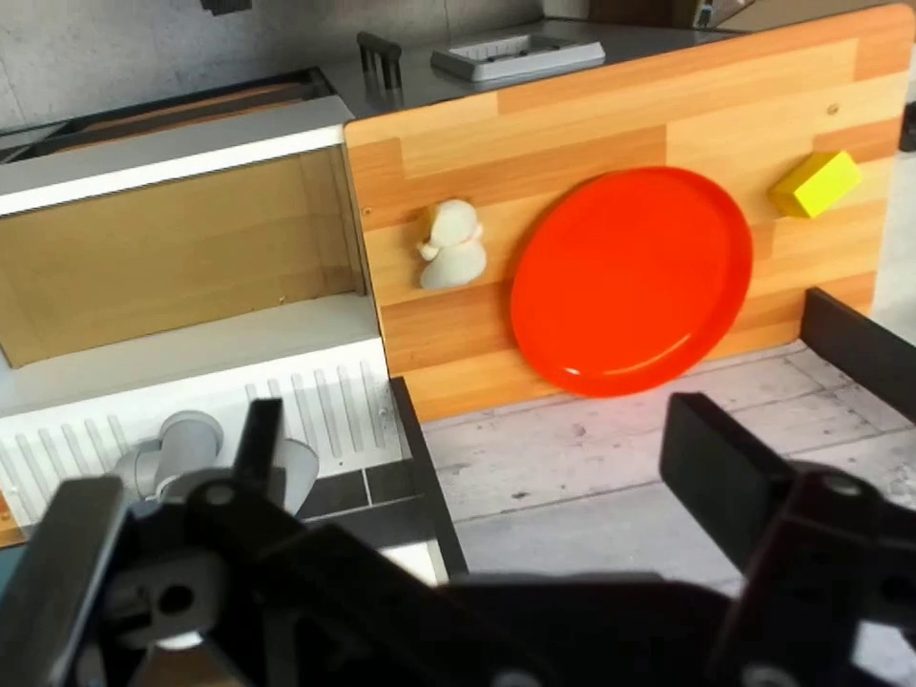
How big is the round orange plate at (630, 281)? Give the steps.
Real size ~ 19.0 cm
Opposite edges: (525, 361), (733, 198)
Apparent size = sqrt((733 - 525)**2 + (361 - 198)**2) = 264 px
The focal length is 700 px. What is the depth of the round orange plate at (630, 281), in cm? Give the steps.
Distance = focal length * real size / apparent size = 700 * 19.0 / 264 = 50.4 cm
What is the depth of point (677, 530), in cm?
44.0
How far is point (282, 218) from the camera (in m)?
0.582
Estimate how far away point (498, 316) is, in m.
0.552
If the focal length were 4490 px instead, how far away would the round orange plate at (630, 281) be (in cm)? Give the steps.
Distance = focal length * real size / apparent size = 4490 * 19.0 / 264 = 323.1 cm
